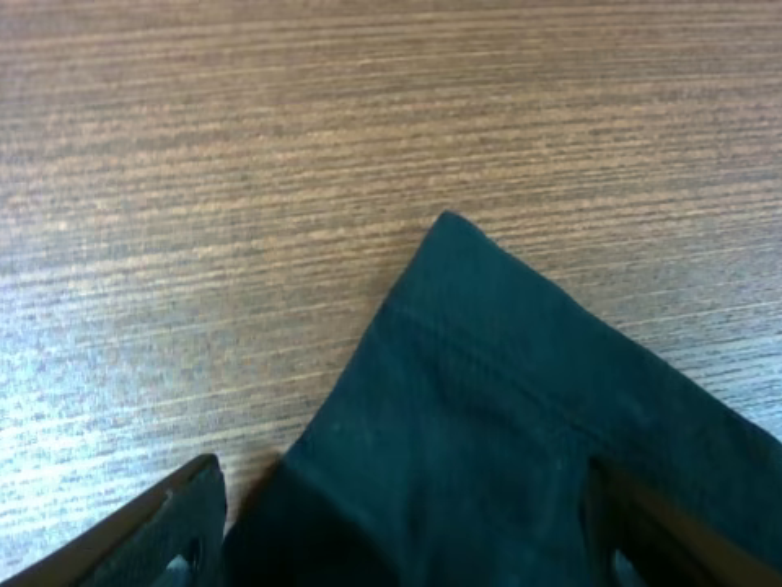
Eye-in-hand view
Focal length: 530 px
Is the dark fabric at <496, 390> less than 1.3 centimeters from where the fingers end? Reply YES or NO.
NO
